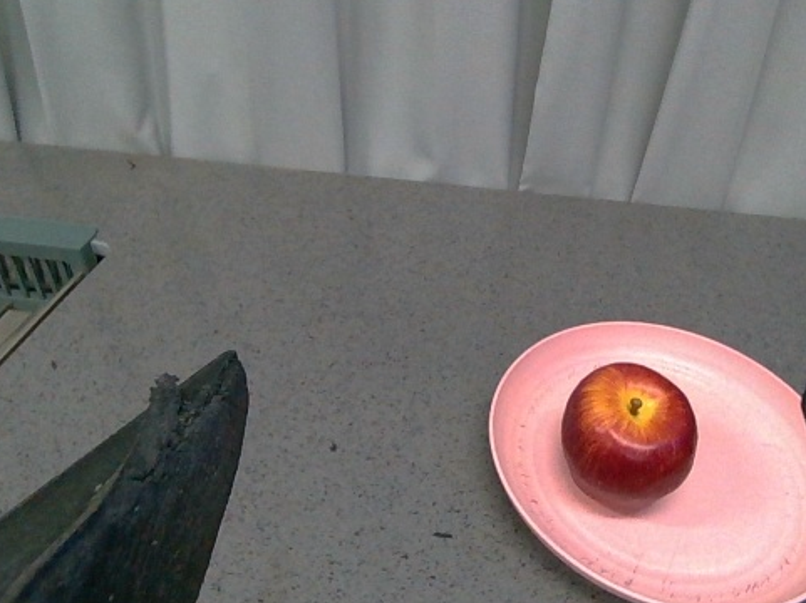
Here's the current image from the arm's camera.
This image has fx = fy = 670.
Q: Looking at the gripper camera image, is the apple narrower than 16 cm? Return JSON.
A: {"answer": true}
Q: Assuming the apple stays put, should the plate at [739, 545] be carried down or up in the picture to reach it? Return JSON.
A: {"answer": "up"}
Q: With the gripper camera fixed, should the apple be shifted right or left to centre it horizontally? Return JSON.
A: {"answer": "left"}
